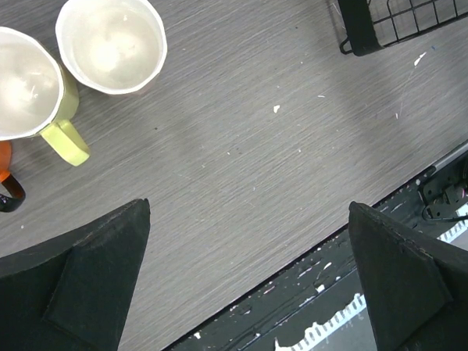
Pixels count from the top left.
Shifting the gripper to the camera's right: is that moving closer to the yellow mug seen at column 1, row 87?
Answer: No.
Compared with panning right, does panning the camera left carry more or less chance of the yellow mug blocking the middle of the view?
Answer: More.
